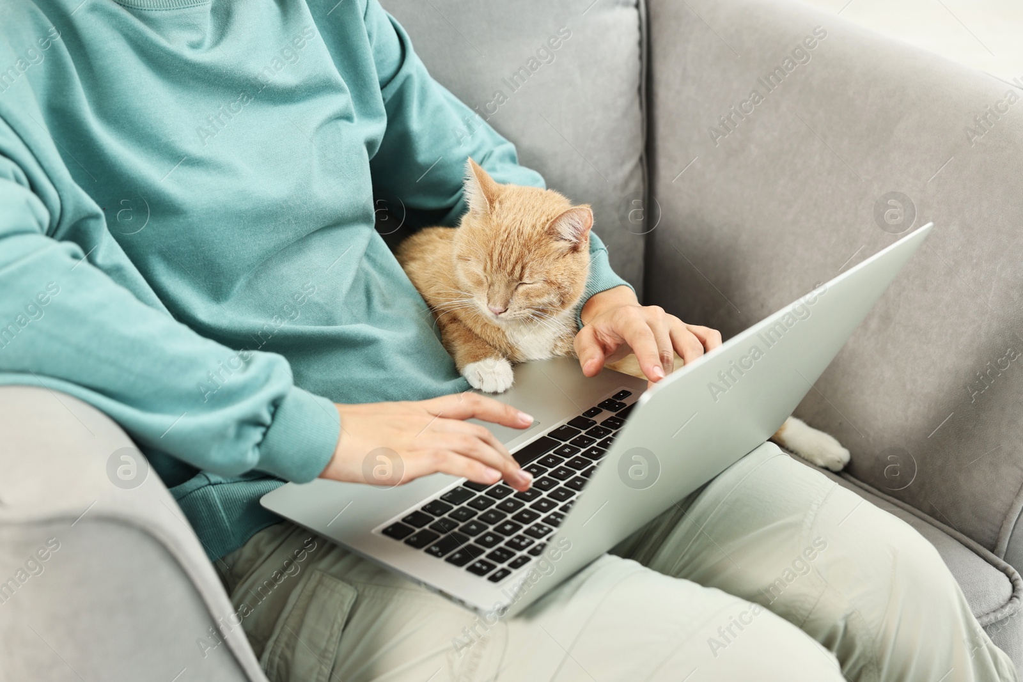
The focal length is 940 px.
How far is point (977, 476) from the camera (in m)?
0.950
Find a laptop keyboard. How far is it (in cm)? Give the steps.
Position in the image: (511, 512)
Edges: (431, 555), (632, 408)
Apparent span = √((632 - 431)² + (555 - 408)²) = 249 px
Actual span ≈ 20.0 cm
Distance from the camera = focal length · actual span / apparent span = 940 · 20.0 / 249 = 75.5 cm
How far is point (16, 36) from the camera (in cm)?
70.7
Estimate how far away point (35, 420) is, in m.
0.578
